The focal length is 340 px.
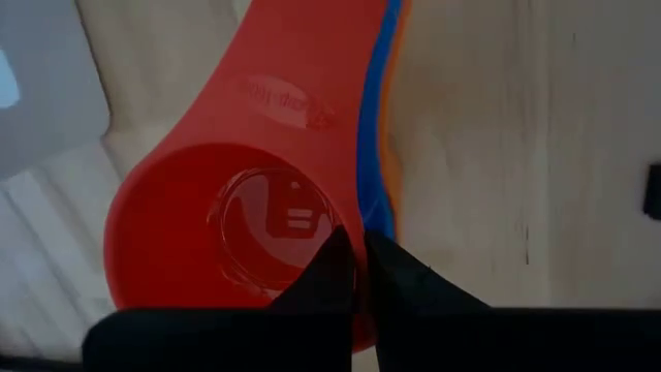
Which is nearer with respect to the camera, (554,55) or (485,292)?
(554,55)

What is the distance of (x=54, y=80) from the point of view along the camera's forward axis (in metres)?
0.209

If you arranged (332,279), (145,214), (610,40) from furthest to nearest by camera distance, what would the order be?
(610,40)
(145,214)
(332,279)

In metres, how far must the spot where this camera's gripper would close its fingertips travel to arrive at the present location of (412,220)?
0.083

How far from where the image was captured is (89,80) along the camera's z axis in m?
0.204

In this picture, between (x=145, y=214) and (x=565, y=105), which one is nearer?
(x=145, y=214)

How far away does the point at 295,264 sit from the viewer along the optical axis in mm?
133

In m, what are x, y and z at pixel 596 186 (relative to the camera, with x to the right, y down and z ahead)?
(0.123, -0.001, 0.154)

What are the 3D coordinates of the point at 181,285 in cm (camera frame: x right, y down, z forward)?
(-5.3, 3.3, 11.5)

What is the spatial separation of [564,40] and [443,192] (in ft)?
0.272

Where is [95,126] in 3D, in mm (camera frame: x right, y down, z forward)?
(-157, -42, 218)

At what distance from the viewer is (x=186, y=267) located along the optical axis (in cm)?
11.8

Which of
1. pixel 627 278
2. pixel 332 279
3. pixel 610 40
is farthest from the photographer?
pixel 627 278

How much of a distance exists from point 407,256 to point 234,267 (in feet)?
0.242

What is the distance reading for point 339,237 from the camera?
96 mm

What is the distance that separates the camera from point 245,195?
12.8cm

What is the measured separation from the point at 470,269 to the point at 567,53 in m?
0.115

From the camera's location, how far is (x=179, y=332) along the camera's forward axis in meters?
0.034

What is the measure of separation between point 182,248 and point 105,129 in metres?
0.150

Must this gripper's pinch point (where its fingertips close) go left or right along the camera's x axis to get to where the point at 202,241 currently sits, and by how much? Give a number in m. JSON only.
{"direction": "left", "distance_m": 0.059}

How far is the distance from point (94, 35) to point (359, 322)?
0.218 metres

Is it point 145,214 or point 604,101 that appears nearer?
point 145,214

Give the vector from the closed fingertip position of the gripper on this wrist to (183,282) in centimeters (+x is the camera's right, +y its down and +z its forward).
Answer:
(-6.2, 1.3, 0.6)

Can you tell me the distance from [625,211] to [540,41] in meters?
0.089

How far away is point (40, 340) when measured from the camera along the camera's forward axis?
352 millimetres

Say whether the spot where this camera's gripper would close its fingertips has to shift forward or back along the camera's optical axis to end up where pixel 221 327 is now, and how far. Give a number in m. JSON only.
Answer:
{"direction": "back", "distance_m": 0.075}

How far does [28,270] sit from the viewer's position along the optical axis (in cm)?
30.8
